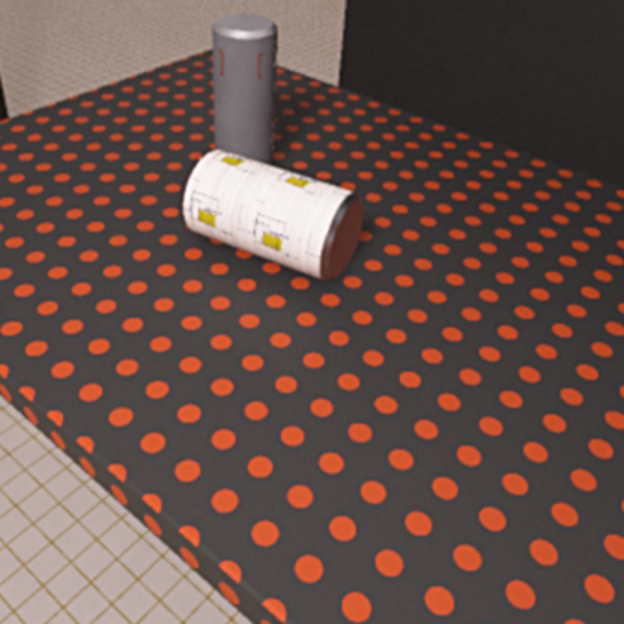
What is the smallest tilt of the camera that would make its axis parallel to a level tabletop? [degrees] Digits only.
41
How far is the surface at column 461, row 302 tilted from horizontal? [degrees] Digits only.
0
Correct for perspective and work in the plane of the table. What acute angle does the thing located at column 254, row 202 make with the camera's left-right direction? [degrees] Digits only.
28
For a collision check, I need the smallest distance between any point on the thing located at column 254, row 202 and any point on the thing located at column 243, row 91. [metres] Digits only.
0.042
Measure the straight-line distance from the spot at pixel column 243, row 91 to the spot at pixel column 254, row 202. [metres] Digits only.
0.124
